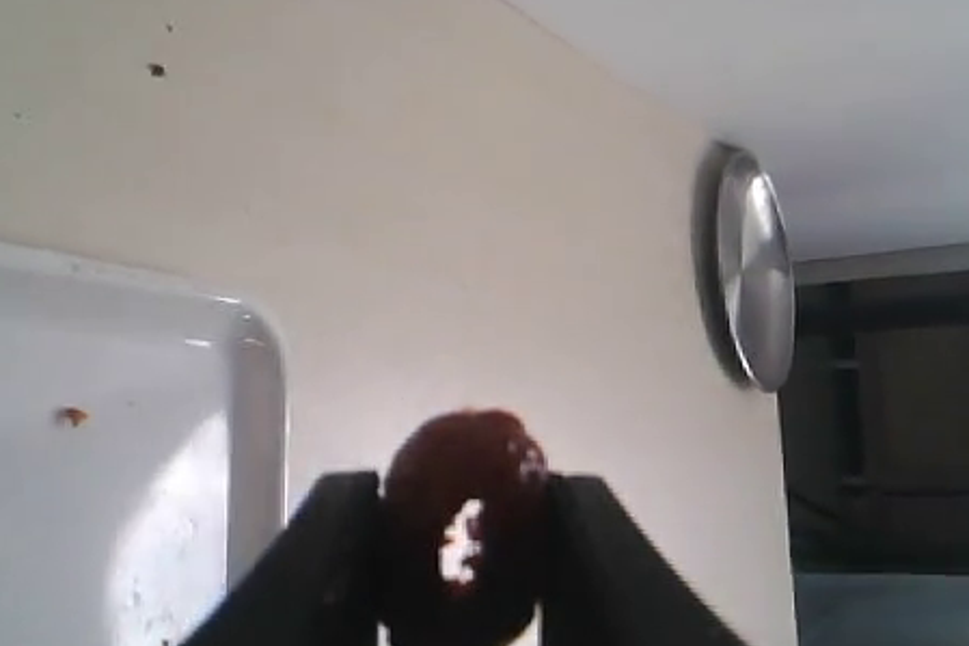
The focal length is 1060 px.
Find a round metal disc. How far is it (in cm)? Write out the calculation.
Location: (752, 249)
Edges: (733, 152), (775, 390)
Apparent size = sqrt((775 - 733)**2 + (390 - 152)**2) = 242 px
Physical size ~ 20.0 cm
Distance = focal length * physical size / apparent size = 1060 * 20.0 / 242 = 87.6 cm
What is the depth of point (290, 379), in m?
0.386
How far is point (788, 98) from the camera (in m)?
0.751
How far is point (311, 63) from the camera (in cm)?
41.8
